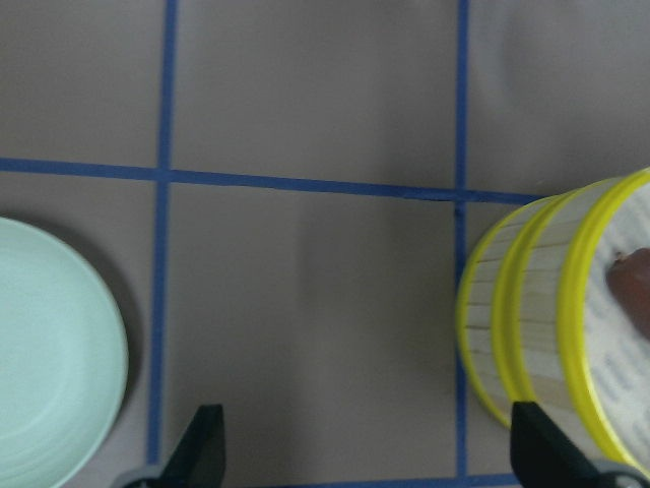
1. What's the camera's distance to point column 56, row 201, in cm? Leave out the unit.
35
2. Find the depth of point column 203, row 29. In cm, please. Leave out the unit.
38
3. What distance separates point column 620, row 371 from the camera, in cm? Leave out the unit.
32
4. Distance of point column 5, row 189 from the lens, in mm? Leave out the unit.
344
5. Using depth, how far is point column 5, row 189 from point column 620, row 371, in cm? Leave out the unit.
46
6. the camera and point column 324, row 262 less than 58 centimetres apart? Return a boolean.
True
